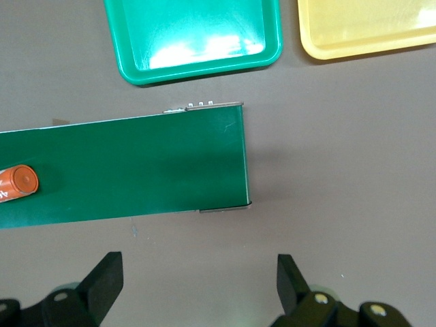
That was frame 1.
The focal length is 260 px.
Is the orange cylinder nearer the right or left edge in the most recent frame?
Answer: left
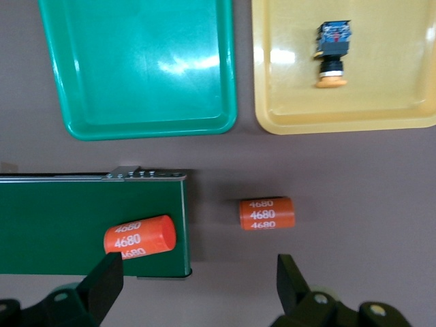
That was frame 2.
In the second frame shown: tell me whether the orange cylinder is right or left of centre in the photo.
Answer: left
